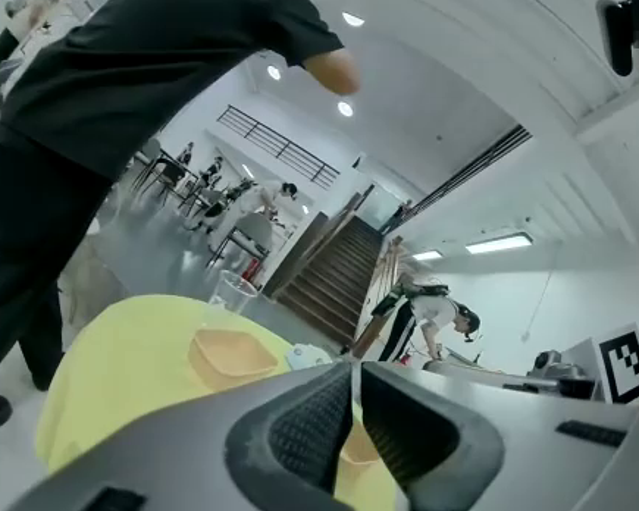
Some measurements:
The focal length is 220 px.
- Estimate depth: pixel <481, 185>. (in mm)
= 2101
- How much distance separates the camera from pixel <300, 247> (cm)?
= 278.2
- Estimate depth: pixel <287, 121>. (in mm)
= 6891
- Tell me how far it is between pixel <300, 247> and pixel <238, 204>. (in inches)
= 40.9
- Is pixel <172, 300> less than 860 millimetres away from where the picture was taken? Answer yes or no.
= yes
